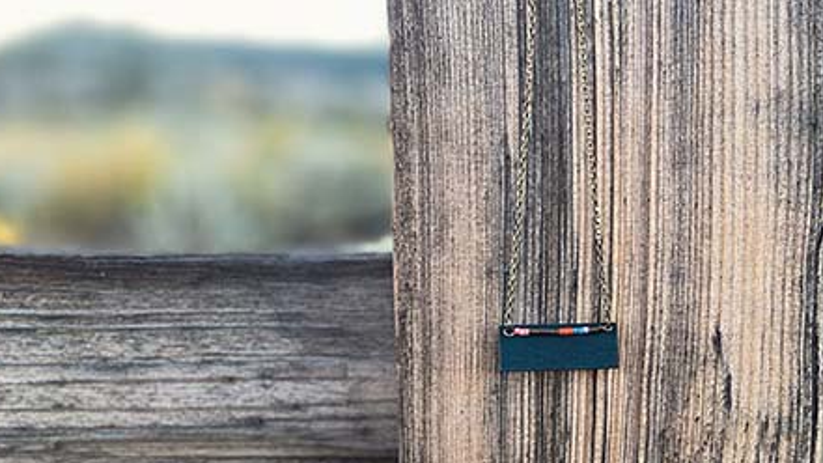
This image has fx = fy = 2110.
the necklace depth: 619 millimetres
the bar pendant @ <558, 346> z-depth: 618 millimetres
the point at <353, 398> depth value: 700 millimetres
